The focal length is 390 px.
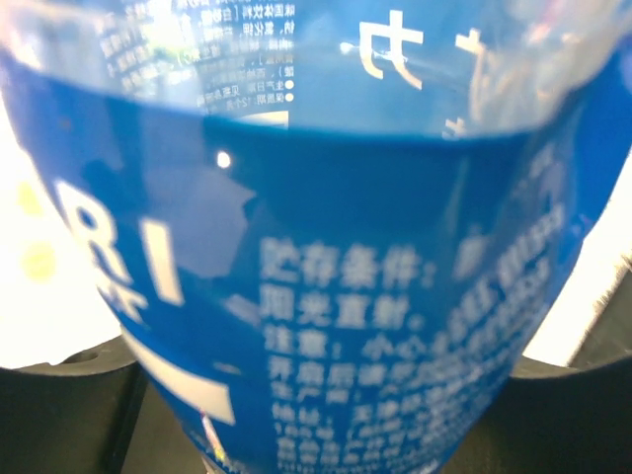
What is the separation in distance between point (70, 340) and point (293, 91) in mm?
216

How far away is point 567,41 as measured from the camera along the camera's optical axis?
238 millimetres

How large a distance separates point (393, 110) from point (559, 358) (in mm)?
185

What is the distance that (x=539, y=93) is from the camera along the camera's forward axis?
0.769ft

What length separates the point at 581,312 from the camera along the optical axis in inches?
9.19

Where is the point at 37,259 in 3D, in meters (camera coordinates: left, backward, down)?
(0.174, -0.246, 0.012)

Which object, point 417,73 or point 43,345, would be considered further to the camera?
point 43,345

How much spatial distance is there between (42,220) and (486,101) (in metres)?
0.283

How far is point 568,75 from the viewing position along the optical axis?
237 mm

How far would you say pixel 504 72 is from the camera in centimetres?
23.4

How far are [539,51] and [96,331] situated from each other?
33.5 centimetres

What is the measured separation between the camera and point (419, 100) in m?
0.230

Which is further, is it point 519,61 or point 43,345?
point 43,345

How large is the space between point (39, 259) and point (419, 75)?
26.5 centimetres

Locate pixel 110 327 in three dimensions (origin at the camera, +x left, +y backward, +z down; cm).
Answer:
(13.0, -25.2, 5.7)

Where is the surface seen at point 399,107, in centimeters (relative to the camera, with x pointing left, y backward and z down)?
(-5.4, -22.9, -7.9)

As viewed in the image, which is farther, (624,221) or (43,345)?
(43,345)

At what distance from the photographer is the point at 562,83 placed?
237 mm

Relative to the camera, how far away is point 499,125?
225mm

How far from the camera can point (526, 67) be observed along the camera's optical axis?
236mm
